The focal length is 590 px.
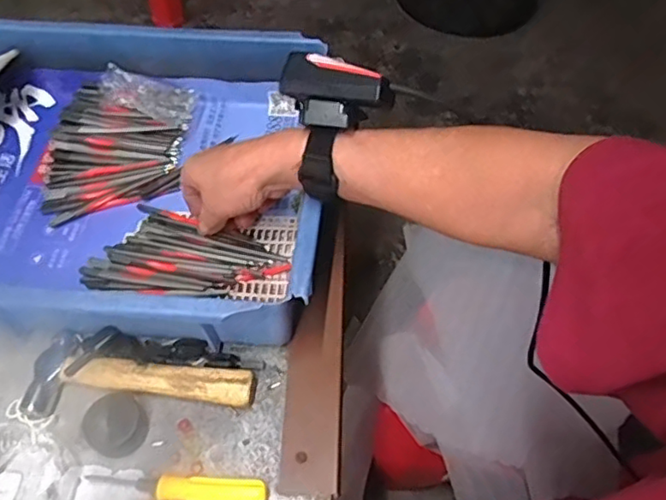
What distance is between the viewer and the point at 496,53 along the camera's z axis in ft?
5.66

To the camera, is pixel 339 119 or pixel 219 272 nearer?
pixel 339 119

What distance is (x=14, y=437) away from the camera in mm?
406

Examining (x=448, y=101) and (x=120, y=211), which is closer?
(x=120, y=211)

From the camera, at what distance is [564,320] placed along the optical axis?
0.29m

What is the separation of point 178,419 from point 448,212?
0.23 m

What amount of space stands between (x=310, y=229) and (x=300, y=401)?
0.12m

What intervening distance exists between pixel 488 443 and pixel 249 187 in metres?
0.57

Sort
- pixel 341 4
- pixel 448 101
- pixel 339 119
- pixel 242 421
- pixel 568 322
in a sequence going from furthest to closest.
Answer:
pixel 341 4 > pixel 448 101 > pixel 242 421 > pixel 339 119 > pixel 568 322

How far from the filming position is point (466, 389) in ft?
2.81

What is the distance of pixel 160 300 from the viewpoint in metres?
0.38

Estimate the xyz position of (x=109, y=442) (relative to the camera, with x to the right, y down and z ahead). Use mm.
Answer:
(-146, 126, 388)

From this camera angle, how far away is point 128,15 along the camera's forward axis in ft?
5.70

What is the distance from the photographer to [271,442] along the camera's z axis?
15.86 inches

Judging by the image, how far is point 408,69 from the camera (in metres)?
1.71

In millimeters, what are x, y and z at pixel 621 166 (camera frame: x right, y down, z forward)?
(138, -40, 278)

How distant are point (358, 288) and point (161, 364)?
0.75m

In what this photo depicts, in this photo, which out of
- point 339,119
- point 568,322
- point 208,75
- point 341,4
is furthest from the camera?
point 341,4

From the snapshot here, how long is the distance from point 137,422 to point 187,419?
3.3 centimetres

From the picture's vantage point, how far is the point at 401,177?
357mm

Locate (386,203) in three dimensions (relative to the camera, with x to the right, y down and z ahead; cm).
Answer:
(3.5, -3.0, 37.6)

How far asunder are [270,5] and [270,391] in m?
1.66
